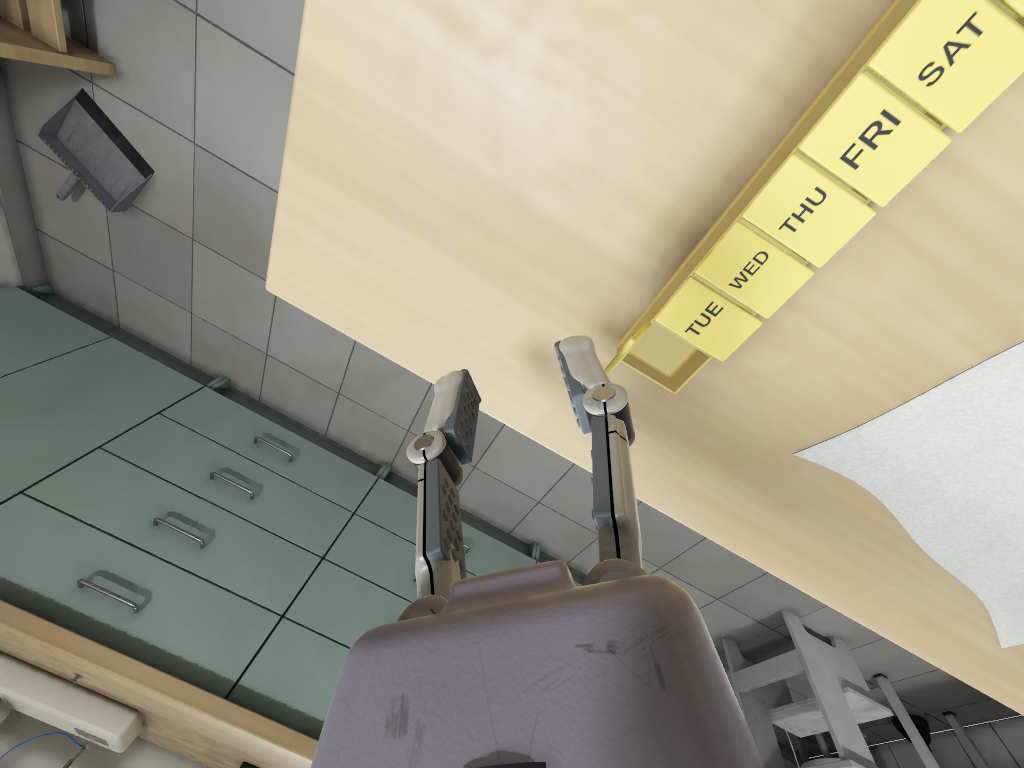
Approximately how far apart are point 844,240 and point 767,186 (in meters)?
0.038

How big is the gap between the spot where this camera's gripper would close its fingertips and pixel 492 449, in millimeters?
1347

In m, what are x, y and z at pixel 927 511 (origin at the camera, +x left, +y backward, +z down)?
(-0.247, -0.223, 0.076)

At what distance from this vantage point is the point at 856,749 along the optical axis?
1.229 meters

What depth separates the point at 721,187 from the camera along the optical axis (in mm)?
164

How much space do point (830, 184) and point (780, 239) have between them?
2.2cm

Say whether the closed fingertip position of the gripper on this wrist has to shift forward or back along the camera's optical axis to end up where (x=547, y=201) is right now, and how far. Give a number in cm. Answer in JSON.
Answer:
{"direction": "forward", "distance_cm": 5.0}

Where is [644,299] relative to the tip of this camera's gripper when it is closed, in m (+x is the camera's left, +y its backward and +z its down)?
(-0.067, -0.065, -0.047)

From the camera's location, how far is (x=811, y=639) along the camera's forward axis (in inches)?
59.83

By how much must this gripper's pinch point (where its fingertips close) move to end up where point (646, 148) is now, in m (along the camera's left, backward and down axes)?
(-0.056, -0.032, -0.105)

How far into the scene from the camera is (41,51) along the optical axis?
0.880 meters

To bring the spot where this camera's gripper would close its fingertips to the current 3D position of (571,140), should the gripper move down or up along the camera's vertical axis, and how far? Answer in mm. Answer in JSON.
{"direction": "up", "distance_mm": 111}

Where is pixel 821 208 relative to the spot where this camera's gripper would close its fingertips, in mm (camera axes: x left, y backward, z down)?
(-115, -13, -70)

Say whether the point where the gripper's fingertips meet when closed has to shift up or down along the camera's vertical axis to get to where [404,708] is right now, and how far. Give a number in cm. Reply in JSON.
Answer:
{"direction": "down", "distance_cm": 3.8}

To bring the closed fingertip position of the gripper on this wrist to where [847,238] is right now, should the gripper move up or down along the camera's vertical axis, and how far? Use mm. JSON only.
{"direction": "up", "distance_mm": 60}

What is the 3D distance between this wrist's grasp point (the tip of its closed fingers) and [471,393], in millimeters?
18

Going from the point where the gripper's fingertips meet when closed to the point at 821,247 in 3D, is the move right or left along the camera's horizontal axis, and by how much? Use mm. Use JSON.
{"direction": "right", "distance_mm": 120}

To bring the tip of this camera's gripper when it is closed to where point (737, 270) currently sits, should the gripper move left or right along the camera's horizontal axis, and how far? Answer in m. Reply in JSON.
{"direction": "right", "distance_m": 0.093}

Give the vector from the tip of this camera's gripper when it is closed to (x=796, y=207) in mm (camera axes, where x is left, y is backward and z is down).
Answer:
(-107, -14, -71)

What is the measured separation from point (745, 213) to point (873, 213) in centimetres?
4.4
